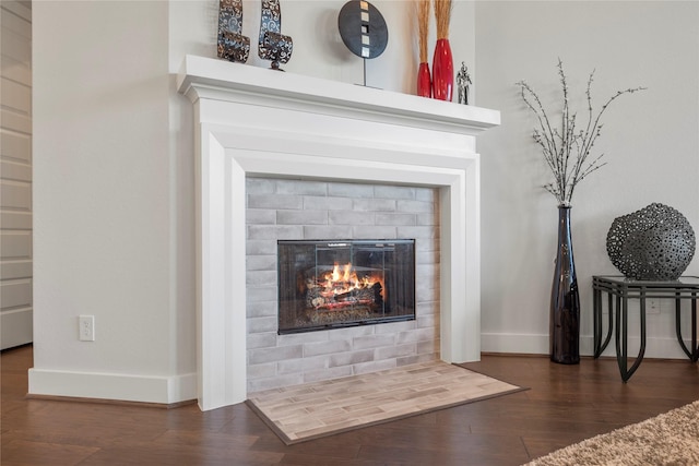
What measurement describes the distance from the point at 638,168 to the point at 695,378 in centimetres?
125

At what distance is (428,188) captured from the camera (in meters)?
2.84

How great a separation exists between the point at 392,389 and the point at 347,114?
1.39 m

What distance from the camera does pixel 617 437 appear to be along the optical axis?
5.62ft

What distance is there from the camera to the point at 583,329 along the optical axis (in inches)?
118

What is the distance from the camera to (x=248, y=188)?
229 cm

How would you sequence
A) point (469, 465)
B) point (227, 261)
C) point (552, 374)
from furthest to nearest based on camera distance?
point (552, 374) > point (227, 261) > point (469, 465)

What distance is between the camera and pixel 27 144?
3.34 metres

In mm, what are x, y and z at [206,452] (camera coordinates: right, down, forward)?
(-495, 762, 1645)

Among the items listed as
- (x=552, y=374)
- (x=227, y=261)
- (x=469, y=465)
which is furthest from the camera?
(x=552, y=374)

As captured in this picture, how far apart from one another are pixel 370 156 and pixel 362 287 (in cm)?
74

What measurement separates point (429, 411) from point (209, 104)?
164 cm

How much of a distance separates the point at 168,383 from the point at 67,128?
1.25 m

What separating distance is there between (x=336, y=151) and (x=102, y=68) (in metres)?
1.14

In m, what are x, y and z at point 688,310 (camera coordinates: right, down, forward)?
(2.09, 0.48, 2.92)

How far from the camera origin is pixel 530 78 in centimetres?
305

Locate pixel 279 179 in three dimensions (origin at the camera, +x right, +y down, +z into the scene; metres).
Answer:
(-0.35, -0.27, 2.36)

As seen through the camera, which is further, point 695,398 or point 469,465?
point 695,398

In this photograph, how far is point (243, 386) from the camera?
7.10 ft

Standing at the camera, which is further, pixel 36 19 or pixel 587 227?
pixel 587 227

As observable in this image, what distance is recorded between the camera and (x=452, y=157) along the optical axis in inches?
108

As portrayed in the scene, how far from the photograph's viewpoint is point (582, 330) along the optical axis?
9.84ft

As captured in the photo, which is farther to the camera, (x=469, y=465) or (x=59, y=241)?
(x=59, y=241)
